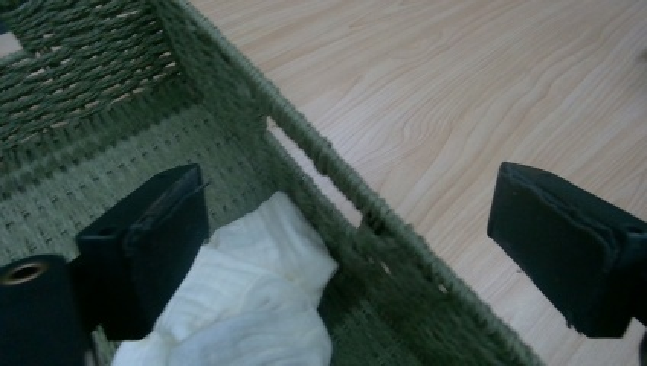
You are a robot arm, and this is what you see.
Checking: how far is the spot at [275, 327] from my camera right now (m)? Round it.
0.17 meters

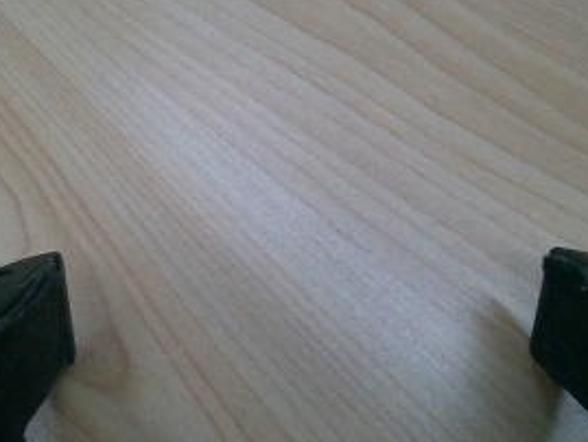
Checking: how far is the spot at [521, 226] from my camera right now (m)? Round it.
0.11 meters

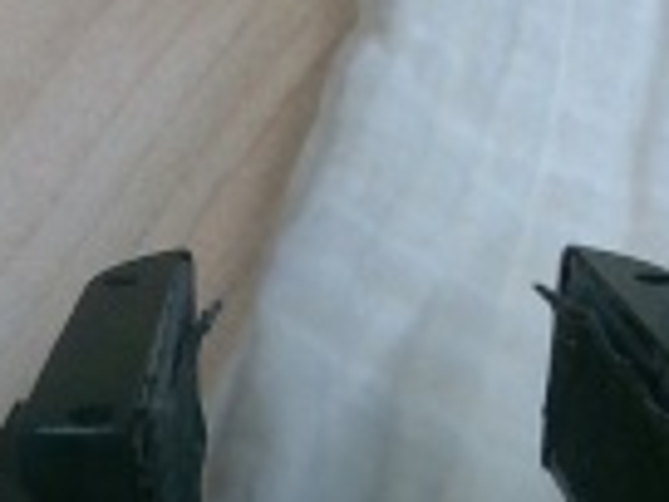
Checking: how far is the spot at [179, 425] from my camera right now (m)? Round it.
0.09 meters

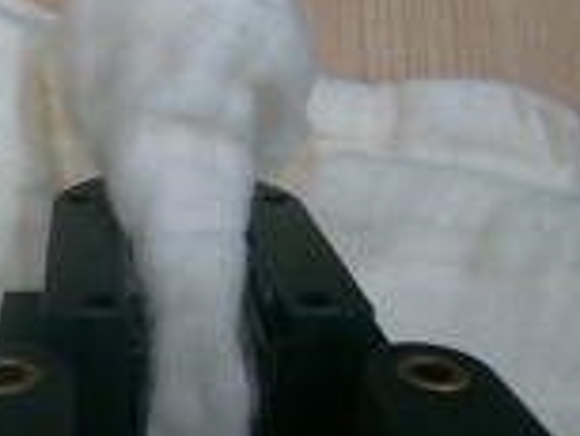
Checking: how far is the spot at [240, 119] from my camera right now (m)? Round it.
0.09 meters

